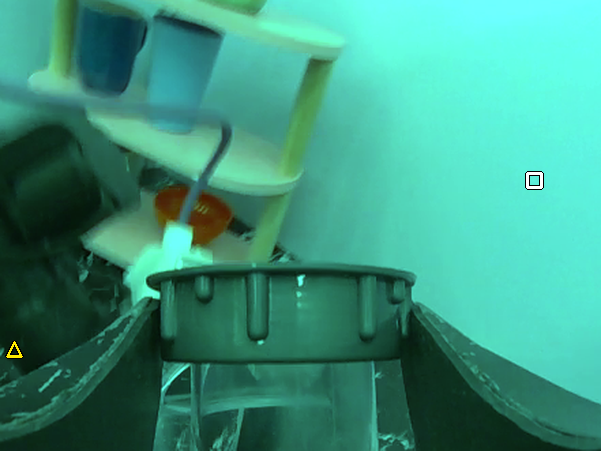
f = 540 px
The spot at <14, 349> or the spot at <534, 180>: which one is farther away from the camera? spot at <534, 180>
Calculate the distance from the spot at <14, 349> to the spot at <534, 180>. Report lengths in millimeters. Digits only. 584
